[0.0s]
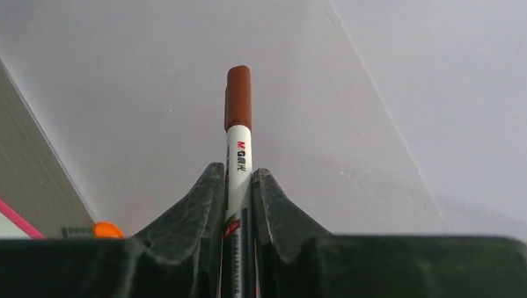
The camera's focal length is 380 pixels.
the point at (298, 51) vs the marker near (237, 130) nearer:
The marker near (237, 130)
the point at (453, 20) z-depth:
652 millimeters
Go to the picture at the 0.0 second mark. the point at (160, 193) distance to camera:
737 millimeters
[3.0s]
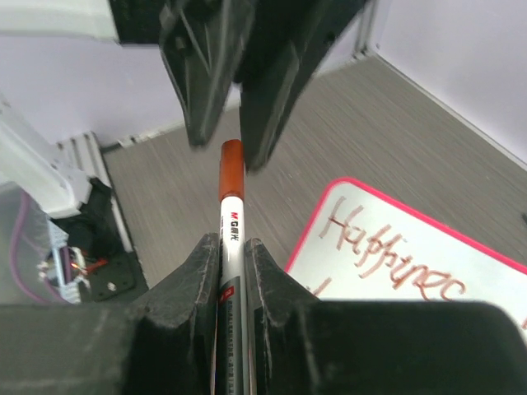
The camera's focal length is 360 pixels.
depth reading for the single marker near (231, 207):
150 millimeters
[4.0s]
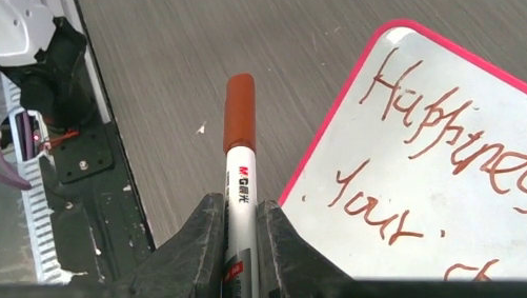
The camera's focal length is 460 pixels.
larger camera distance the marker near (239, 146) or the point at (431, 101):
The point at (431, 101)
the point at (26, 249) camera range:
511 millimeters
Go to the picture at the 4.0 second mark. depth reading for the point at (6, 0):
415 millimeters
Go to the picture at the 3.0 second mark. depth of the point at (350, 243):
393 millimeters
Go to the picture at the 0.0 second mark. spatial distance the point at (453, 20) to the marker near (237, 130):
638 millimeters
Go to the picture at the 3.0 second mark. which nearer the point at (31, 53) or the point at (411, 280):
The point at (411, 280)
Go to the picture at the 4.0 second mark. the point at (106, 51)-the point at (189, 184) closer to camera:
The point at (189, 184)
